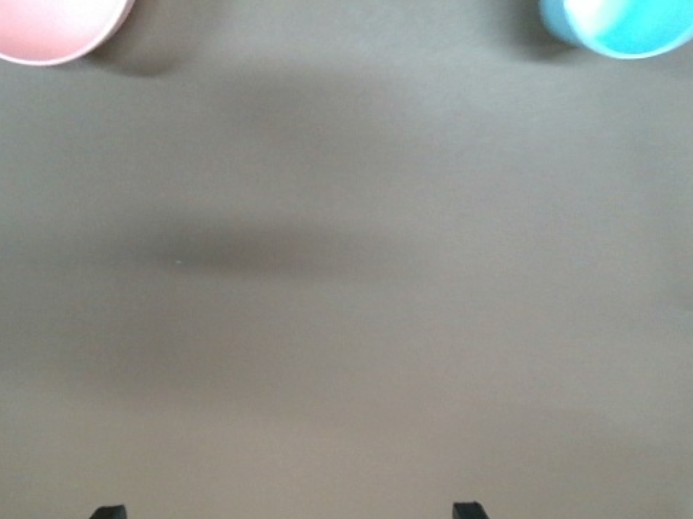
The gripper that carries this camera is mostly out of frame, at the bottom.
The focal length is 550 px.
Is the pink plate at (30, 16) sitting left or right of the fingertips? Left.
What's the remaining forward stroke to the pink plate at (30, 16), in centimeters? Close to 22.0 cm.
